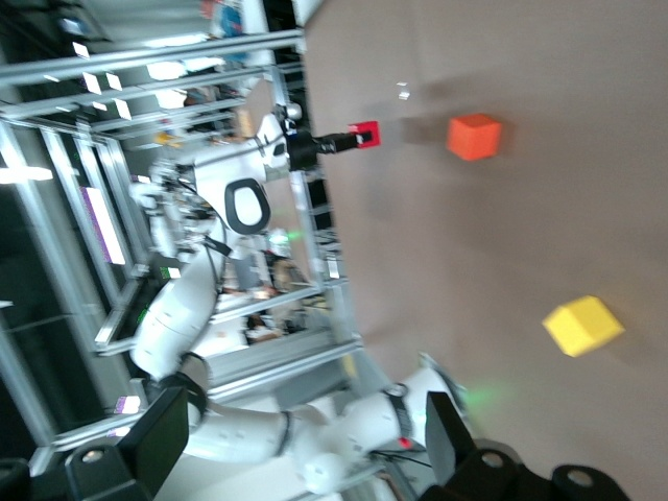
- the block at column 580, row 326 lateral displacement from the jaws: right 30.4 centimetres
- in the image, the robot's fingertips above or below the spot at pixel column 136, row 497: above
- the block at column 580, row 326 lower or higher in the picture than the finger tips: higher
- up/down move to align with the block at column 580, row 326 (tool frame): down 6.4 centimetres
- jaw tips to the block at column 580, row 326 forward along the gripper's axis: 30.4 centimetres
